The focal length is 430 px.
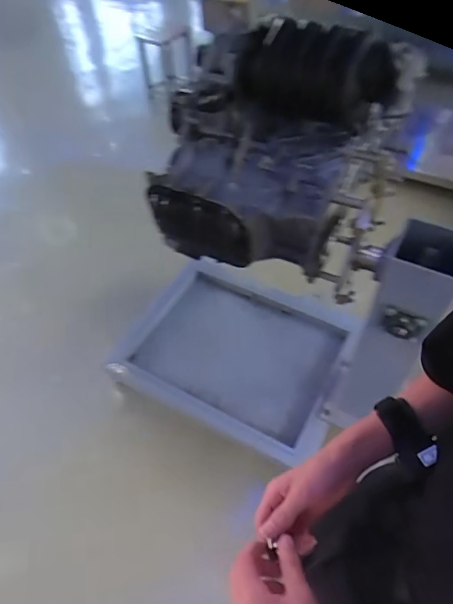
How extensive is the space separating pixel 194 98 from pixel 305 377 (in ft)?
3.05

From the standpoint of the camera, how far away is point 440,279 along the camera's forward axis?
828mm

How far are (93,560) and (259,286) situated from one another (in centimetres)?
109.3

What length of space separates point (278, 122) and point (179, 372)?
0.83 metres

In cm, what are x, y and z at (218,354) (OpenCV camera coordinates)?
(-2.5, 17.8, 146.1)

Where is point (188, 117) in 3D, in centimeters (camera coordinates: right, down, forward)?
(-8.5, -41.8, 98.0)

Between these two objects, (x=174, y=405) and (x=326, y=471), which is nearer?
(x=326, y=471)

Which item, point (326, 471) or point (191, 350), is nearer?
point (326, 471)

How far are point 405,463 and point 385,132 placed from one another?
86.2 centimetres

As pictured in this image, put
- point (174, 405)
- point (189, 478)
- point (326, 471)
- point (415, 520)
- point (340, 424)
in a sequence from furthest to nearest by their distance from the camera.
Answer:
point (189, 478)
point (174, 405)
point (340, 424)
point (326, 471)
point (415, 520)

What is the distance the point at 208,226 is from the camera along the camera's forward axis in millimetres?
966

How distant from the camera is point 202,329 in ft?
4.96

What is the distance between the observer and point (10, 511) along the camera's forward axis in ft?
4.63

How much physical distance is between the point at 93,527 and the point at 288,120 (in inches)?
53.92

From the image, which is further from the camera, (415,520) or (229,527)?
(229,527)

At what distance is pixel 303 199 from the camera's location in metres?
0.93

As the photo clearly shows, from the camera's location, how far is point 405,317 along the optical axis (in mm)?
904

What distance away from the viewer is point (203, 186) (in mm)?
964

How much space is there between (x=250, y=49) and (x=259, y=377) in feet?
3.13

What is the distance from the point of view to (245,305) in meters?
1.57

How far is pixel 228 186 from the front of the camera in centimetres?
94.7

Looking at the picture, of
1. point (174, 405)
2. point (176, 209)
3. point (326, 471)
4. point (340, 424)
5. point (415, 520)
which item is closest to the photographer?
point (415, 520)

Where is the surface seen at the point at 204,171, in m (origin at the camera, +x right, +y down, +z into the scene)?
(-0.051, -0.302, 1.001)
